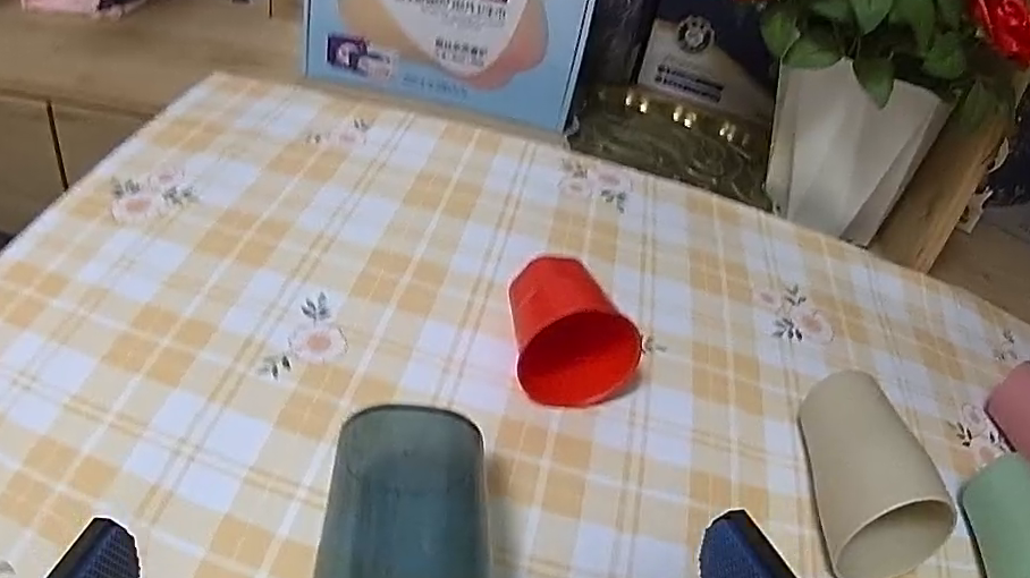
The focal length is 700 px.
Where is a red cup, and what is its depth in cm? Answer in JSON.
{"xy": [580, 350], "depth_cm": 38.6}
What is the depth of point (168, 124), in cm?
53.7
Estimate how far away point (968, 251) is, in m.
0.635
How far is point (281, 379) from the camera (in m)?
0.359
